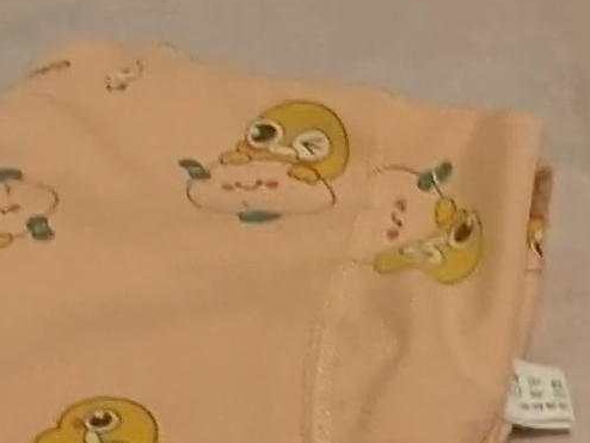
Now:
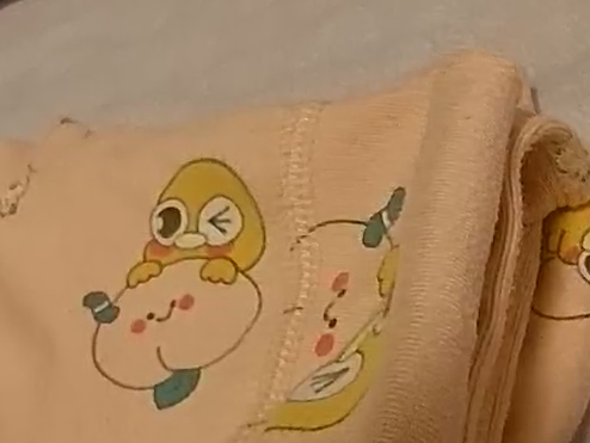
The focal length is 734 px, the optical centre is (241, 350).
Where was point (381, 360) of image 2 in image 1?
[420, 254]
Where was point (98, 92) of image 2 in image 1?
[158, 42]
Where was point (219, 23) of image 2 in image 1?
[276, 29]
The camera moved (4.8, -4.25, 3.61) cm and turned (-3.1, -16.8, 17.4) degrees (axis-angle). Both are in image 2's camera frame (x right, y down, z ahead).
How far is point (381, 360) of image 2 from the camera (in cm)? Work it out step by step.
Match in image 1: (420, 254)
Lens distortion: small
Without the rotation = (420, 254) rotated by (3.1, 16.8, -17.4) degrees = (622, 108)
Parallax in y = 108 - 360 = -252 px
Pixels from centre = 108 - 350 = -242 px
Depth = (focal length × move down - pixels from centre × move ahead) / parallax = (734 × (-4.25) - (-242) × 3.61) / (-252) = (-3119.5 - (-873.62)) / (-252) = -2245.88 / (-252) = 8.9 cm
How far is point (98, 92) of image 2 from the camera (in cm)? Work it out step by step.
Match in image 1: (158, 42)
Lens distortion: too large to triangulate
Estimated depth ≈ 19.8 cm
